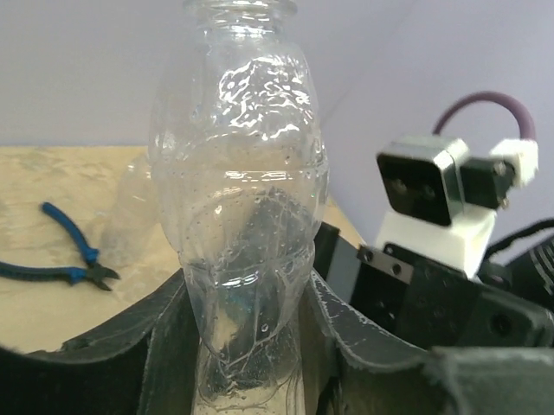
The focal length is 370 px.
Input: I wonder if the spot at pixel <375, 111> is further away from the camera than the spot at pixel <97, 62>.
Output: yes
Input: I wonder if the spot at pixel <155, 285> is further away from the camera than the spot at pixel <88, 314>.
Output: yes
Input: I wonder if the spot at pixel <91, 157> is further away from the camera than the spot at pixel <461, 290>.
Output: yes
